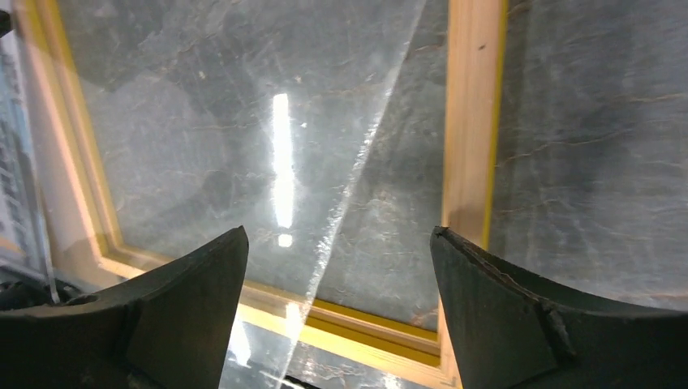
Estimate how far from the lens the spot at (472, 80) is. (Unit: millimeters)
Around 130 mm.
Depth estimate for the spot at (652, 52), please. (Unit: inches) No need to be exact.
Around 5 in.
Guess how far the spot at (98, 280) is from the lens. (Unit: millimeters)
Around 375 mm.
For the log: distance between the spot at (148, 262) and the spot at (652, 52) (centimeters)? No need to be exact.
Around 36 cm.
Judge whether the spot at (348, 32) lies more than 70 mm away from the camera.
Yes.
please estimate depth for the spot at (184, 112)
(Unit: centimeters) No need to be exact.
Around 24 cm.
